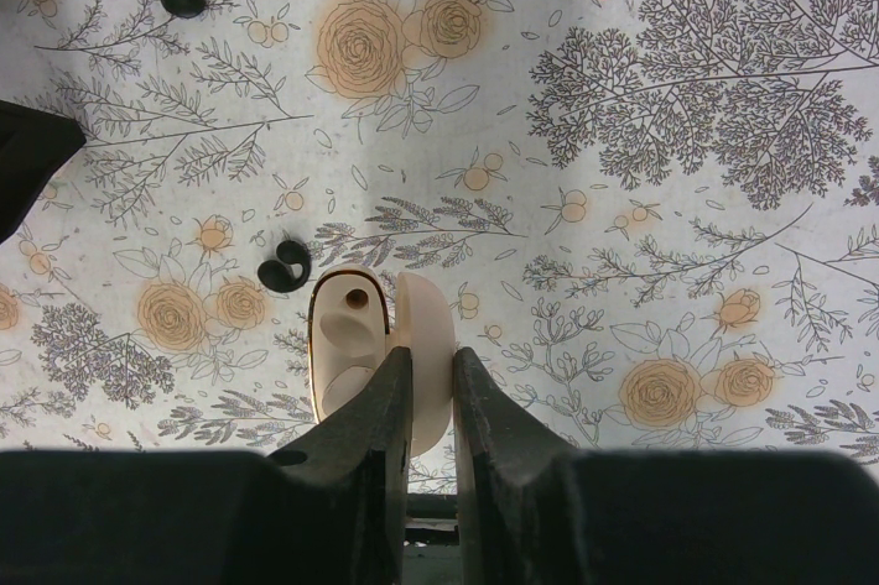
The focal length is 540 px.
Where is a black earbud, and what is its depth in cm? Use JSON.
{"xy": [279, 281], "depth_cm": 26.6}
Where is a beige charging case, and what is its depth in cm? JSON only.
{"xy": [352, 338], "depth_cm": 15.4}
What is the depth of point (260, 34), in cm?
24.2
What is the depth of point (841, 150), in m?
0.229
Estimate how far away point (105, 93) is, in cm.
25.7
